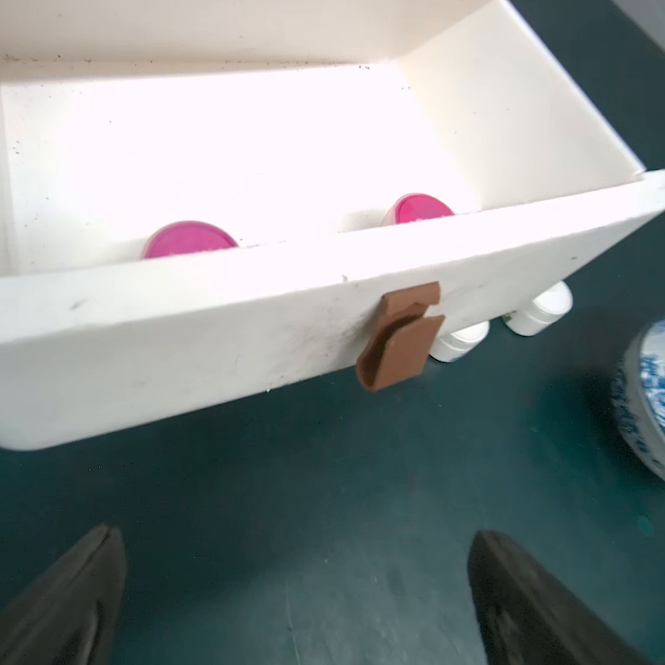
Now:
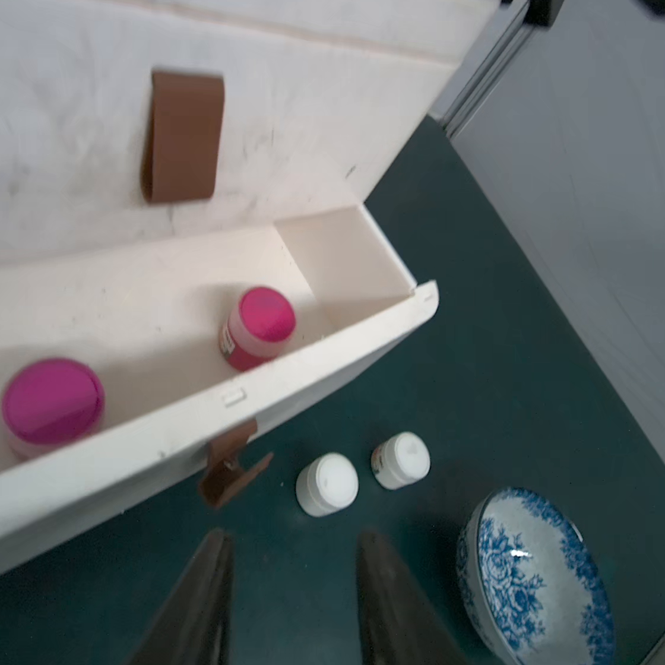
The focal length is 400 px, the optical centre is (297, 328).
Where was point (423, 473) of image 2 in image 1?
[564, 310]
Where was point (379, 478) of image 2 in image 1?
[512, 326]
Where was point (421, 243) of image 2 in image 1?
hidden
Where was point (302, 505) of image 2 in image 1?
[432, 353]
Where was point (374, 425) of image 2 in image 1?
hidden
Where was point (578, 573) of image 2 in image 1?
out of view
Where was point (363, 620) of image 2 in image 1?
on the gripper
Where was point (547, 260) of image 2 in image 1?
out of view
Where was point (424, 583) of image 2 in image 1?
[573, 424]
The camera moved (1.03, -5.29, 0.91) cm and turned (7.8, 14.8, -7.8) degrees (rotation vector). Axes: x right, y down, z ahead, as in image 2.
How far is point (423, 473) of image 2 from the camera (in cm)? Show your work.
In image 1: (564, 310)
Lens distortion: small, but non-square pixels can throw off triangulation
Depth by eye ≈ 29.5 cm
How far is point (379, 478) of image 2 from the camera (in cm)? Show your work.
In image 1: (512, 326)
Lens distortion: small, but non-square pixels can throw off triangulation
Depth by eye ≈ 31.0 cm
